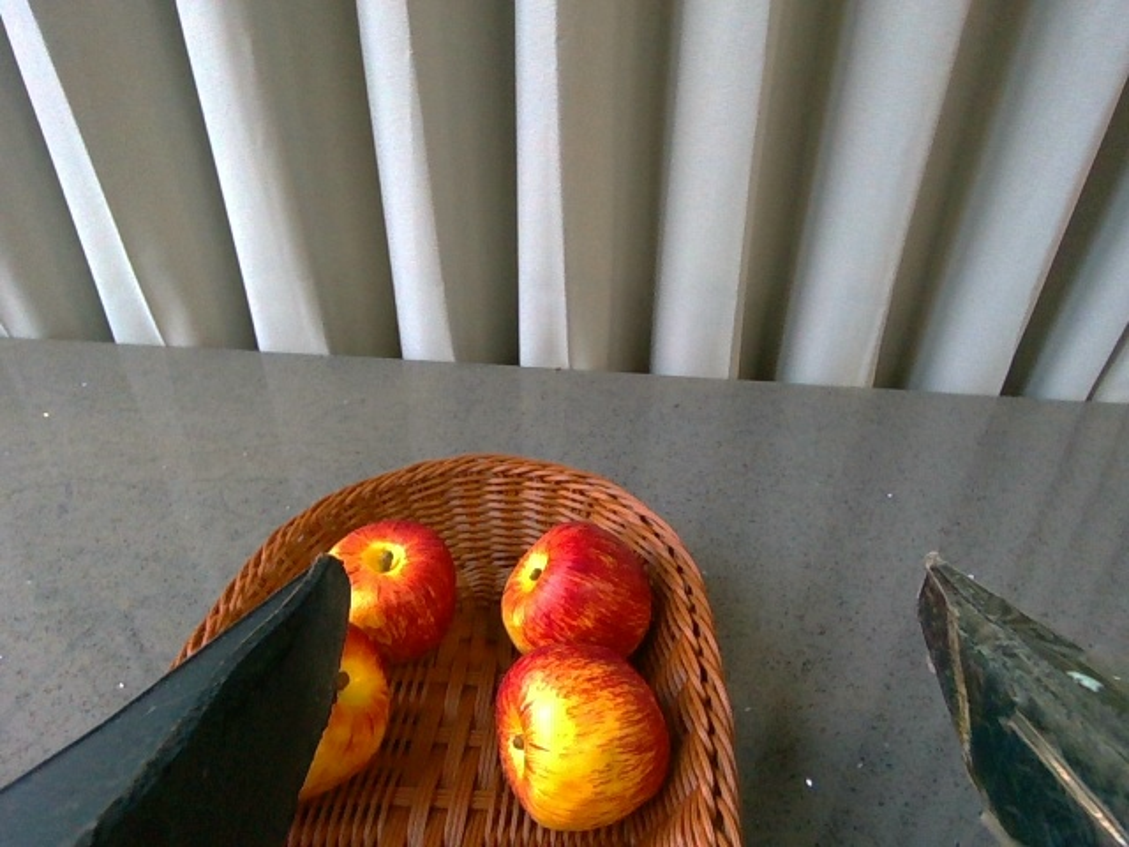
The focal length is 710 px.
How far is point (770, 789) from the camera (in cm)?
33.2
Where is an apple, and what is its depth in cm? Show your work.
Pixel: (583, 727)
Endpoints: (501, 760), (659, 708)
Apparent size = √((659 − 501)² + (760 − 708)²) = 166 px
Actual size ≈ 6.6 cm
Distance from the camera = focal length × actual size ÷ apparent size = 710 × 6.6 ÷ 166 = 28.2 cm
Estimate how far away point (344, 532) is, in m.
0.401
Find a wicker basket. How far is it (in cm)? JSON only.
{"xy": [433, 786], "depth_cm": 31.3}
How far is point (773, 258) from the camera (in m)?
0.656
